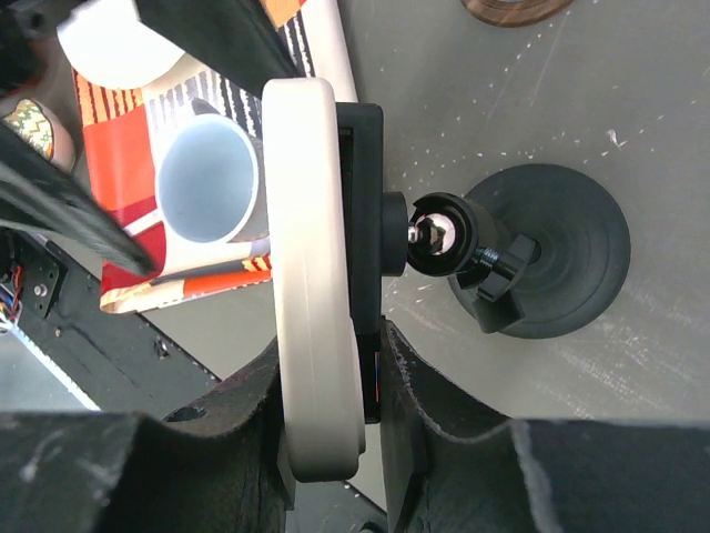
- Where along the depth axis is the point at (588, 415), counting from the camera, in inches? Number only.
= 10.9
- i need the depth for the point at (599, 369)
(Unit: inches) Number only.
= 10.8
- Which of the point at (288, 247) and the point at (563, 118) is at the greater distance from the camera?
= point at (563, 118)
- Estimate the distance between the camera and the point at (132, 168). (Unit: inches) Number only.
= 17.0
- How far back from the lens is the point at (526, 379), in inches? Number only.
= 11.5
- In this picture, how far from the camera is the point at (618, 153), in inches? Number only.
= 10.6
